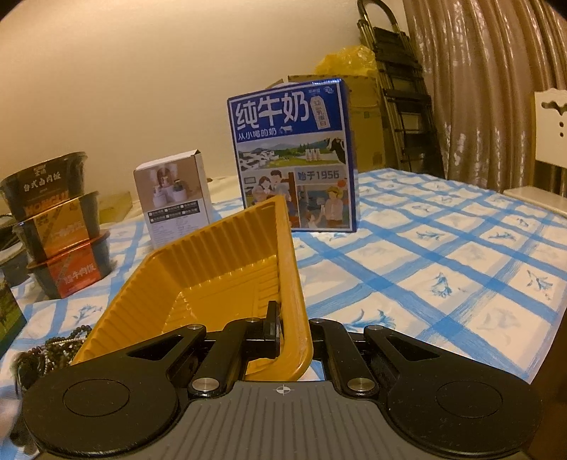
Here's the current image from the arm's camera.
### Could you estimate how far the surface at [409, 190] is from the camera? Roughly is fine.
698mm

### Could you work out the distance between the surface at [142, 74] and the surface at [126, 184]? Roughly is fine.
567mm

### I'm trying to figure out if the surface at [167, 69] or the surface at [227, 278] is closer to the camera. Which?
the surface at [227, 278]

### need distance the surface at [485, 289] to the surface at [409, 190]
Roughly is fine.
508mm

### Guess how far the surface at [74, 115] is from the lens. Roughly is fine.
885mm

